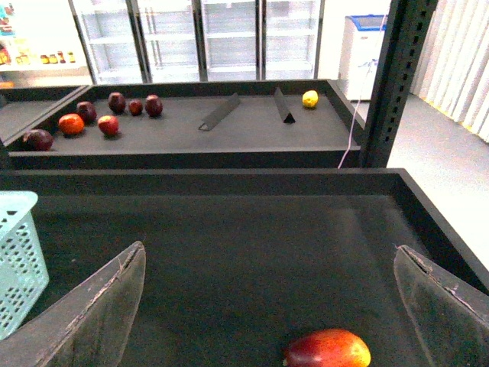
Would an on-camera flash light the apple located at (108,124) less strongly than the elongated fruit located at (333,347)?
yes

If one arm comes in from the left edge of the photo and another from the right, which arm is farther from the basket located at (24,278), right or left?
right

Working leftmost-first in the camera view, which should be grasped before the other, the elongated fruit located at (333,347) or the apple?
the apple

A rope from the camera is just long enough to reach the apple. Would it reach the elongated fruit located at (333,347) too?
yes

Told to pick the object farther left in the photo, which should the robot choose: the apple or the elongated fruit located at (333,347)?
the apple

